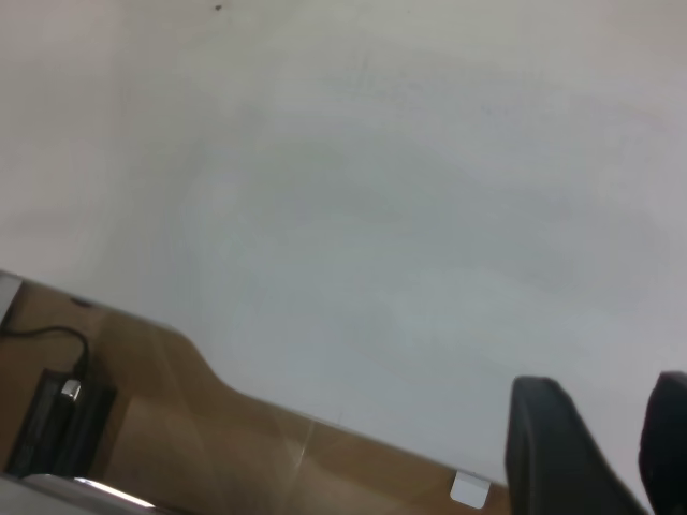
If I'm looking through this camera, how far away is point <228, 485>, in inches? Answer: About 48.9 in from the camera.
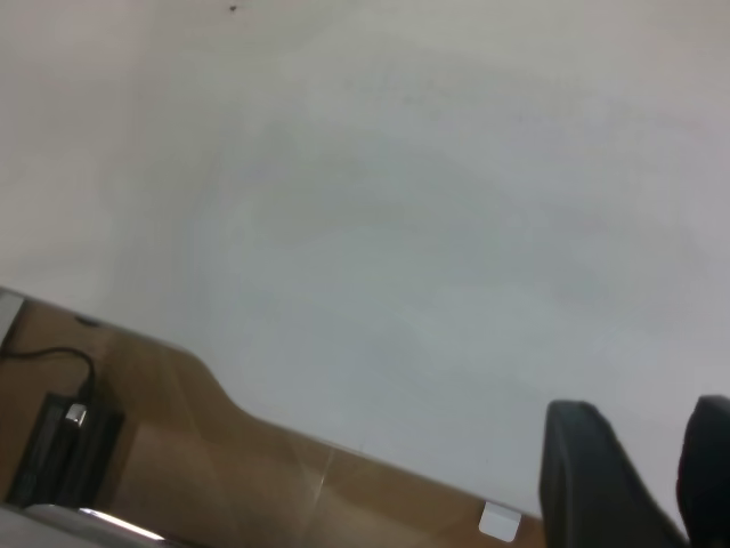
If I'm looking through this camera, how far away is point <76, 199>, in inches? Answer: About 18.3 in from the camera.
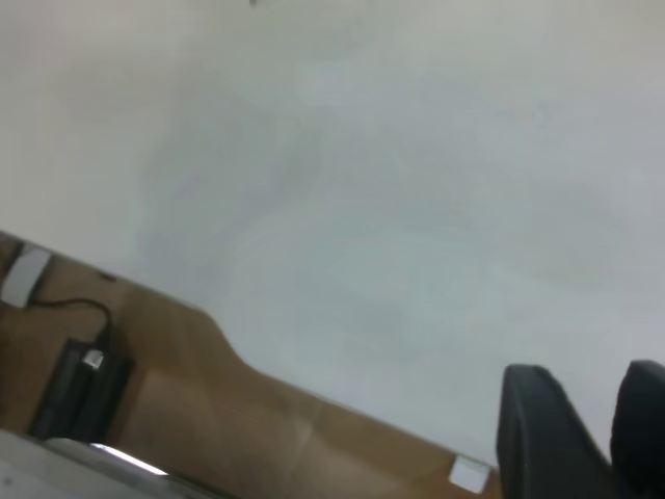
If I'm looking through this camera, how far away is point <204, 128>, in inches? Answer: About 18.8 in from the camera.
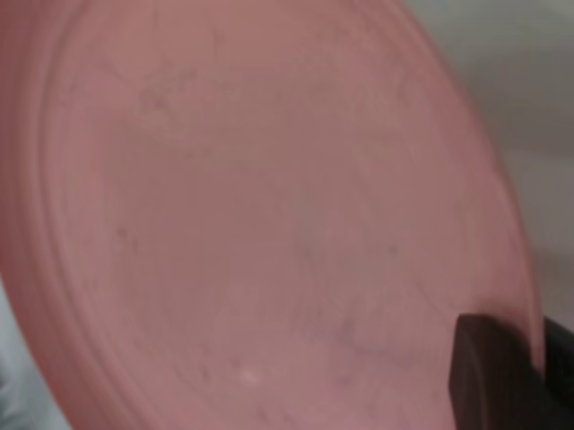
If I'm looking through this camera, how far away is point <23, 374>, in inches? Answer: About 22.1 in from the camera.
